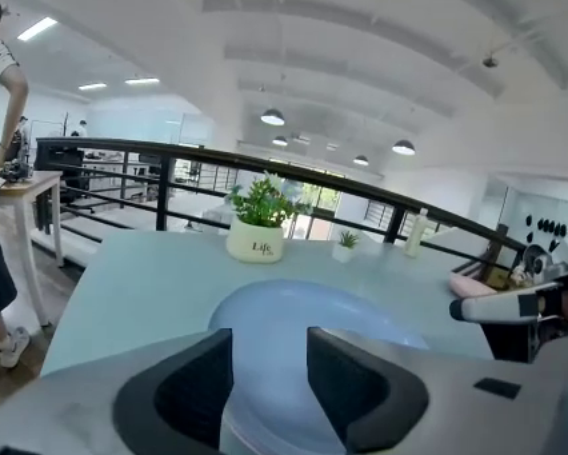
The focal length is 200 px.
The distance between the lens and the surface at x=403, y=86 is 3.63 m.
The depth gap between the surface at x=95, y=208 and the farther surface at x=372, y=120 is 3.18 m.
The distance between the lens and the surface at x=154, y=58 is 2.01 m.
The range from the camera to the surface at x=103, y=212 is 2.19 m.
In this image, the depth of the surface at x=179, y=292 is roughly 0.26 m.
The image puts the surface at x=204, y=82 at a depth of 3.51 m.
From the surface at x=103, y=212 to the surface at x=154, y=58 it is 2.33 m.
